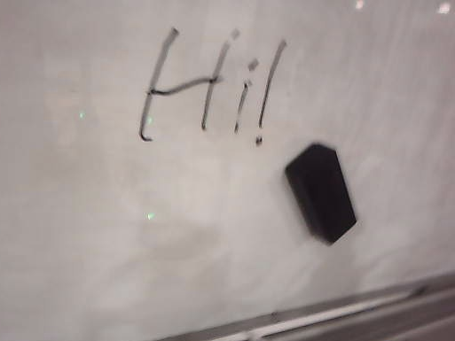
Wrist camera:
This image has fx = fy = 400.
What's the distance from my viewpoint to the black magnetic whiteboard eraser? Looks like 17.5 inches.
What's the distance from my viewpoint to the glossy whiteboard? Looks like 12.6 inches.
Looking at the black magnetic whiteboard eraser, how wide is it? About 2.3 inches, judging by the image.
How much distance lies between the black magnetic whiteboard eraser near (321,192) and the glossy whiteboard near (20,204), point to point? approx 12.2 inches
